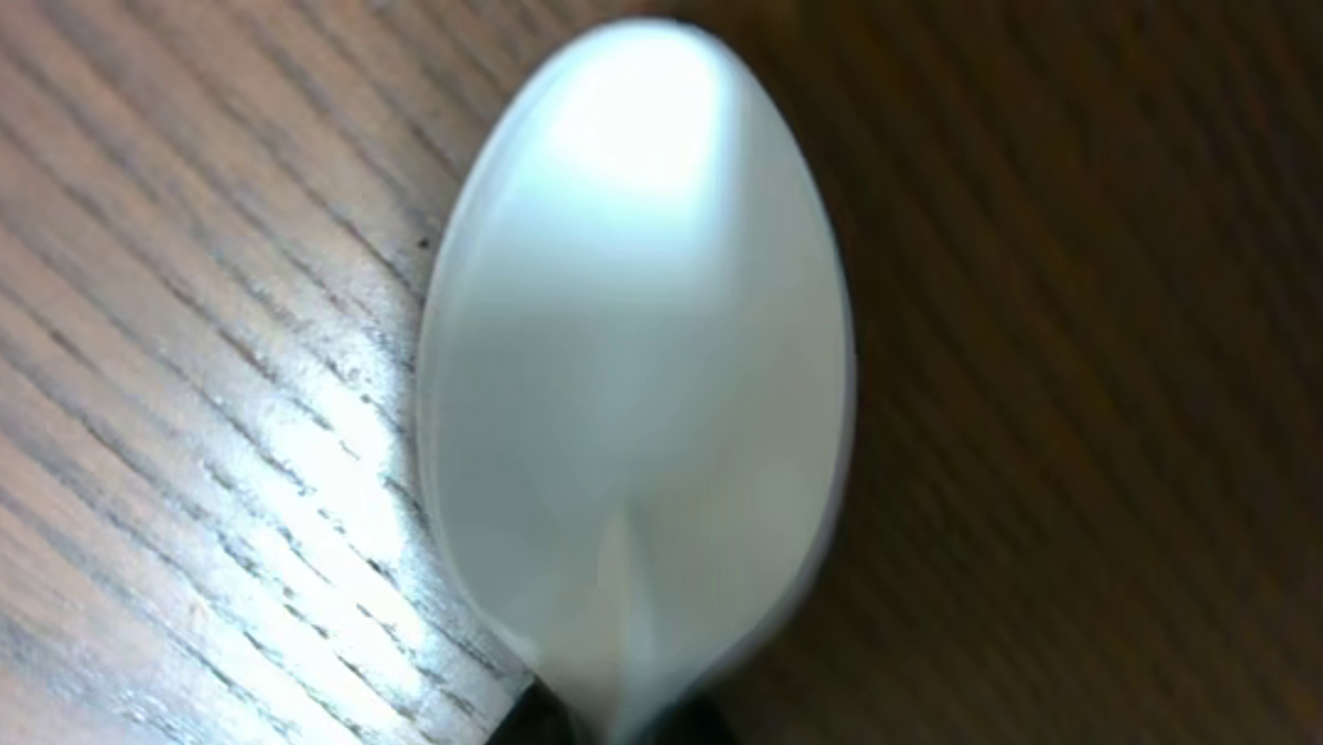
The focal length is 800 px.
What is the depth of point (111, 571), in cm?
8.9
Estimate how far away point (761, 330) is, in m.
0.072
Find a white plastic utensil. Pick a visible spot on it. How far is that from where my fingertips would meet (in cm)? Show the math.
Where the fingertips would meet: pixel (595, 727), depth: about 9.5 cm
White plastic utensil: pixel (638, 355), depth: about 7.2 cm
Forward = object depth - fingertip depth = 7.2 - 9.5 = -2.3 cm
Right of the fingertips: about 0.4 cm
Down from the fingertips: about -4.2 cm
Distance = sqrt(forward^2 + right^2 + down^2) = sqrt((-2.3)^2 + 0.4^2 + (-4.2)^2) = 4.8 cm
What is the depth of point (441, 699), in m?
0.095
